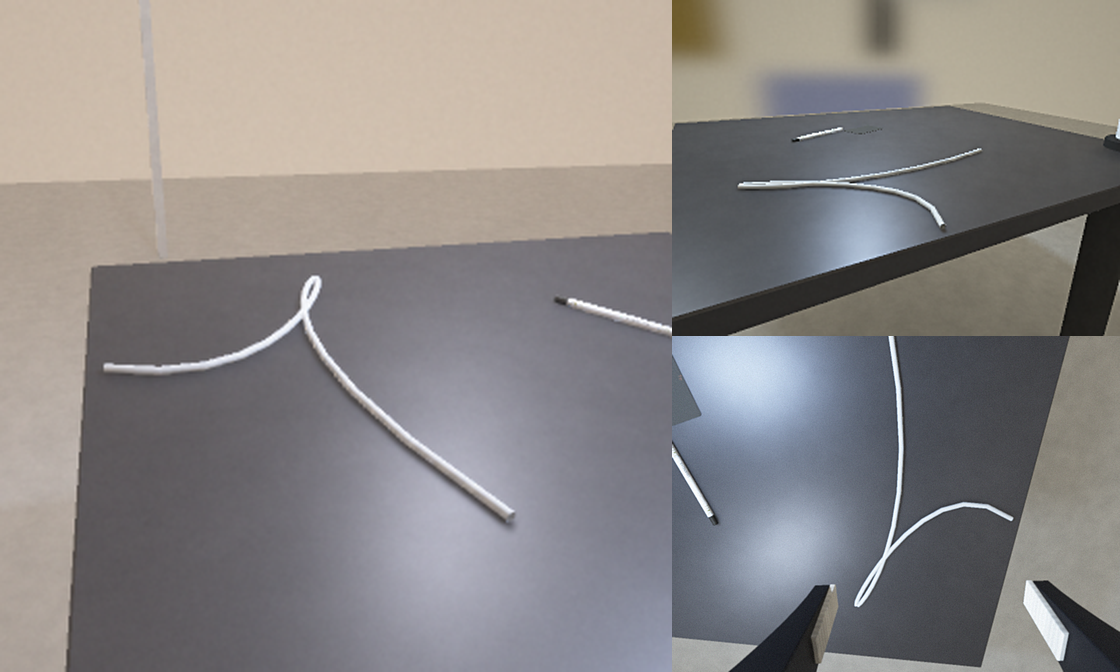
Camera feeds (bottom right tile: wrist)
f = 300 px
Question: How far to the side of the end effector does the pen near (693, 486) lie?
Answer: Left: 301mm

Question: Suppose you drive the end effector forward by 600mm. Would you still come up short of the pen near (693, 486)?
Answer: No

